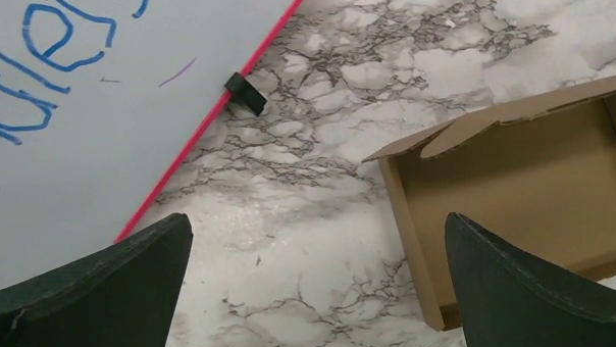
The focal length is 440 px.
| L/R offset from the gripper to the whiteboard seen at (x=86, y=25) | left by 12.6 centimeters |
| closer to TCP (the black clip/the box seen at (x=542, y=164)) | the black clip |
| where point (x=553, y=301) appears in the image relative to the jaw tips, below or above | below |
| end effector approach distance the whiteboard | 12.8 centimeters |
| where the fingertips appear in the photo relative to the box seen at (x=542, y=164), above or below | below |
